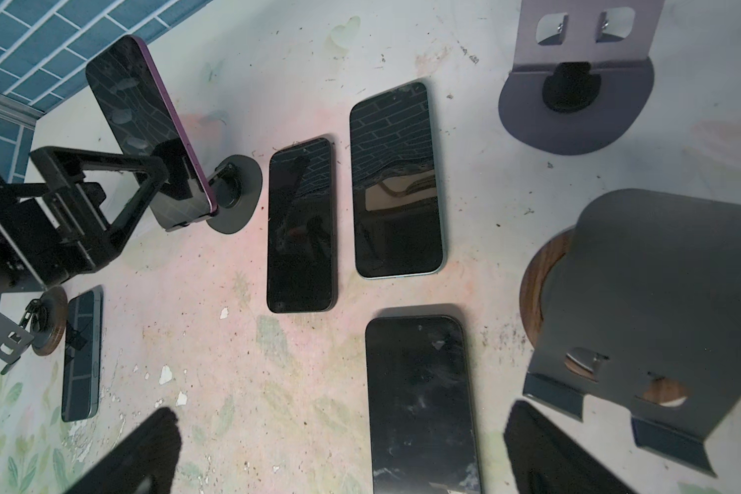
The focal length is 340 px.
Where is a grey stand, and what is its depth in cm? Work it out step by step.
Pixel: (674, 289)
Endpoints: (627, 408), (720, 202)
Apparent span = sqrt((720 - 627)^2 + (408 - 202)^2) = 226 px
Physical span: about 9.1 cm
Distance = focal length * physical span / apparent span = 340 * 9.1 / 226 = 13.7 cm
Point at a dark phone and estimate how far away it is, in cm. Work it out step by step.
Pixel: (301, 247)
Endpoints: (301, 143), (301, 311)
Apparent span = 311 - 143 = 168 px
Physical span: about 14.8 cm
Distance = focal length * physical span / apparent span = 340 * 14.8 / 168 = 30.0 cm
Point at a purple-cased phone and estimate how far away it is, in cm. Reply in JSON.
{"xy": [122, 74], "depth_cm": 27.7}
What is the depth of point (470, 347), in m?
0.226
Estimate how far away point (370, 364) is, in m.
0.247
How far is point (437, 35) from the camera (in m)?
0.286
